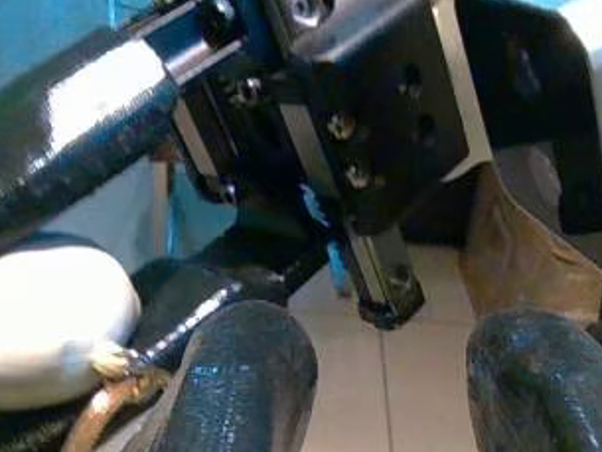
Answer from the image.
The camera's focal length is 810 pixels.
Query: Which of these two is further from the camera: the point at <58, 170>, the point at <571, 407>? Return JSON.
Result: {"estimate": "point at <58, 170>"}
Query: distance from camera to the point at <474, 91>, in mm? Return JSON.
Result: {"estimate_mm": 135}
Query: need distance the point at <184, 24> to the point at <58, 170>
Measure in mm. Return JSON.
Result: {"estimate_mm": 35}
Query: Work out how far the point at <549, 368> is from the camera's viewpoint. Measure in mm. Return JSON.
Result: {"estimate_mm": 79}
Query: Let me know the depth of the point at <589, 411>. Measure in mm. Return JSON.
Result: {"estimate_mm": 71}
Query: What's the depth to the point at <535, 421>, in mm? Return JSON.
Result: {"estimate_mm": 76}
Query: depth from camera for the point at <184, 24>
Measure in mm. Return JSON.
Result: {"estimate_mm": 128}
